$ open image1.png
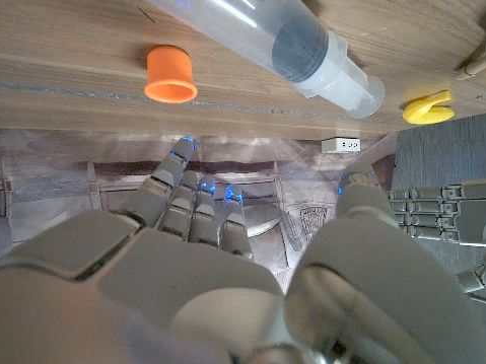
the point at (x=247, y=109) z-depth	48.3 cm
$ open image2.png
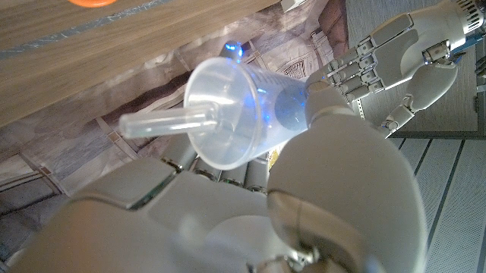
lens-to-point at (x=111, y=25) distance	28.7 cm
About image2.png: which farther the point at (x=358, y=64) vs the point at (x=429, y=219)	the point at (x=429, y=219)
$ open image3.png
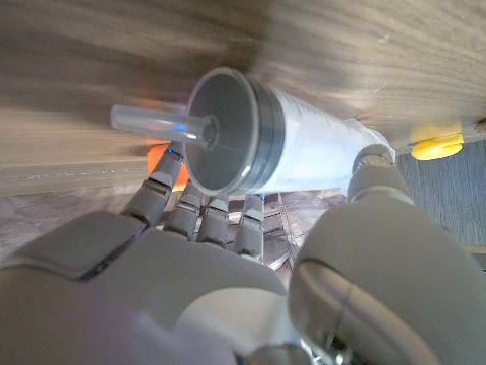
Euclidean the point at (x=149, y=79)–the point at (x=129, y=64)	1.3 cm
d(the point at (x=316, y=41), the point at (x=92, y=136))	15.0 cm
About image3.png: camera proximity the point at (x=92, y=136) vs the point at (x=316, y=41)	the point at (x=316, y=41)
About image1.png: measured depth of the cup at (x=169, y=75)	23.2 cm
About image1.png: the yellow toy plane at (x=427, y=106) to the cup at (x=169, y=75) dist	52.1 cm
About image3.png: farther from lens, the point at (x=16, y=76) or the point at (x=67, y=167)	the point at (x=67, y=167)
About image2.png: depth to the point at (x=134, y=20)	31.1 cm
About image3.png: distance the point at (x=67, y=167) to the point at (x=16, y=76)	21.6 cm
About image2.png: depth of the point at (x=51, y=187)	44.2 cm
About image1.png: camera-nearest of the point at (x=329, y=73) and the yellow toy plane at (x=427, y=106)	the point at (x=329, y=73)
